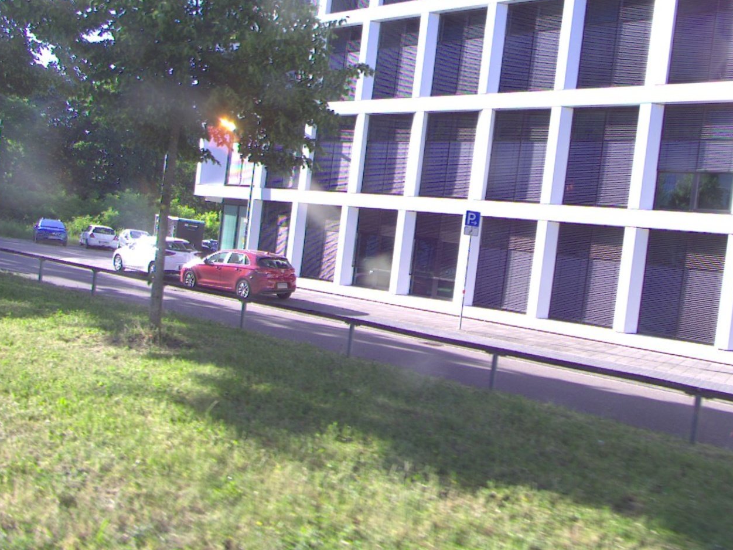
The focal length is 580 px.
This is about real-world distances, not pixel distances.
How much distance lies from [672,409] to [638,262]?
7.83 meters

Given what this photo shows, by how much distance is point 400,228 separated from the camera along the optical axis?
20.7 meters

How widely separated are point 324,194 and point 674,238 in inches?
516

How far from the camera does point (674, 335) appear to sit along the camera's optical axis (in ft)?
49.0

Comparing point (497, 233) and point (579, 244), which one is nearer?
point (579, 244)

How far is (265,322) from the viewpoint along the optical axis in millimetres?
14081

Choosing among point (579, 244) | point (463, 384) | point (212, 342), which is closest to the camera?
point (463, 384)

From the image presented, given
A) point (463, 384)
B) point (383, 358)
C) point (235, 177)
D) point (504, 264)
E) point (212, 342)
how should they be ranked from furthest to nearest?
1. point (235, 177)
2. point (504, 264)
3. point (383, 358)
4. point (212, 342)
5. point (463, 384)

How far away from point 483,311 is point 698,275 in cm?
653

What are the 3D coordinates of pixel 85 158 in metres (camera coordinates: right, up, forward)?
(-35.83, 14.52, 80.72)

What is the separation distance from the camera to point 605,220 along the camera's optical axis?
16.0 m

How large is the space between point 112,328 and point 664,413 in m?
8.30

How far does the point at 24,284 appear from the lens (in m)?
15.5

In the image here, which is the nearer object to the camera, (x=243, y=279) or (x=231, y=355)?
(x=231, y=355)

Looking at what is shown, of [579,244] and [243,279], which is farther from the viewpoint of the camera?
[243,279]

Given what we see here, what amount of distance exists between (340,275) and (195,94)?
1486 cm

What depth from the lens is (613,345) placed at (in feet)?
51.7

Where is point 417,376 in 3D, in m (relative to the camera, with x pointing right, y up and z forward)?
(0.73, -1.38, 8.18)

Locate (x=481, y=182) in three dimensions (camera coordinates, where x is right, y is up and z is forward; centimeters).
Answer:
(380, 292, 1872)

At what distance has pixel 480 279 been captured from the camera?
1881 cm

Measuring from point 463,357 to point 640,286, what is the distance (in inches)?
269

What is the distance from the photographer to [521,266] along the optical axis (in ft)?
58.8

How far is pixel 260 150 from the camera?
28.9 ft
